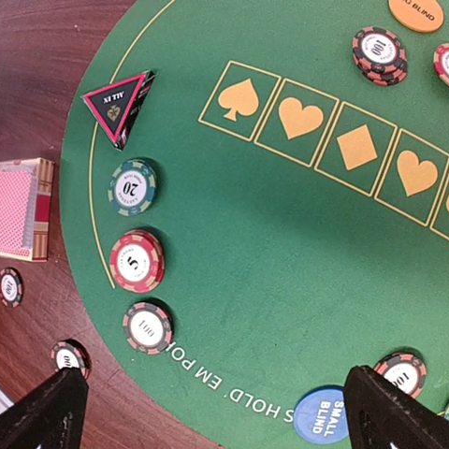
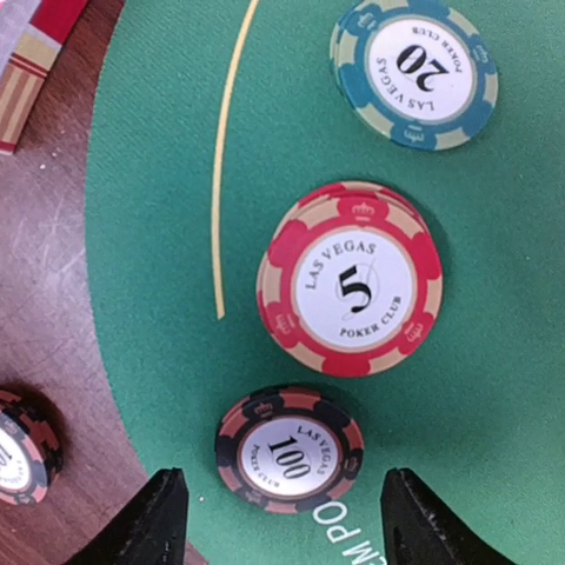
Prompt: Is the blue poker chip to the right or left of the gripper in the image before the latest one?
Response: Left

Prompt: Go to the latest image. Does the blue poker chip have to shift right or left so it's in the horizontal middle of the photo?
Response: Left

